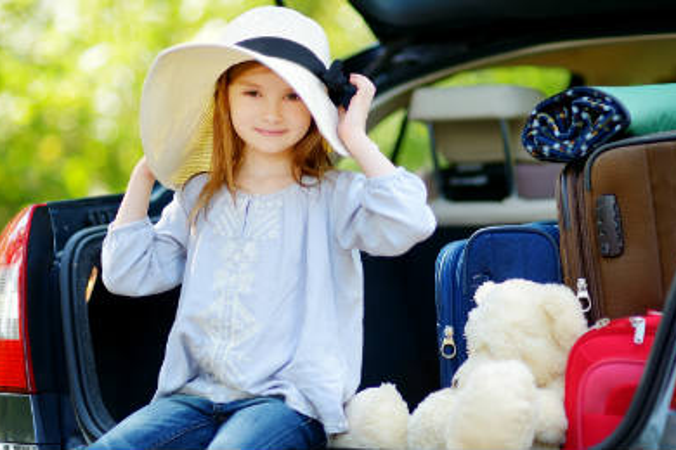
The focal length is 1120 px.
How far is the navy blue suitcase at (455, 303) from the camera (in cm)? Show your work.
Opposite edges: (449, 243), (449, 385)
True size ≈ 28.9 cm
Size in pixels = 385 − 243 = 142 px
Distance = focal length × true size / size in pixels = 1120 × 28.9 / 142 = 227.9 cm
